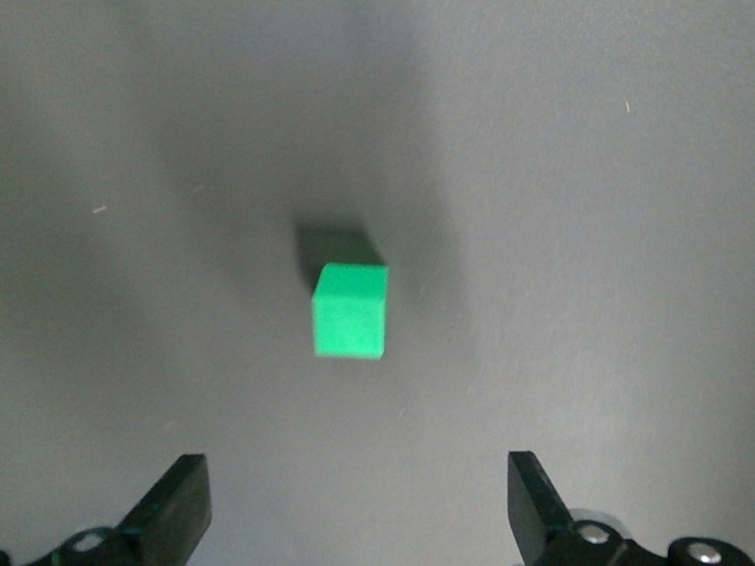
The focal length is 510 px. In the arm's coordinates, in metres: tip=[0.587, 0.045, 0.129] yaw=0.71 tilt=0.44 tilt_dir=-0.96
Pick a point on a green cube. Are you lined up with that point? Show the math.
Green cube: pixel (351, 293)
Spot straight below the gripper: (379, 317)
Error right in the picture ≈ -0.013 m
Error up in the picture ≈ 0.009 m
Picture right, in the arm's axes = (cos(yaw), sin(yaw)) = (cos(0.71), sin(0.71)) = (0.758, 0.652)
Picture up, in the arm's axes = (-sin(yaw), cos(yaw)) = (-0.652, 0.758)
Move = error right × picture right + error up × picture up = -0.013 × (0.758, 0.652) + 0.009 × (-0.652, 0.758) = (-0.016, -0.002) m
Target = tip + move = (0.587, 0.045) + (-0.016, -0.002) = (0.571, 0.043) m
Length of the move = √((-0.016)² + (-0.002)²) = 0.016 m
Lined up (within 0.02 m)? 0.016 < 0.02, so yes
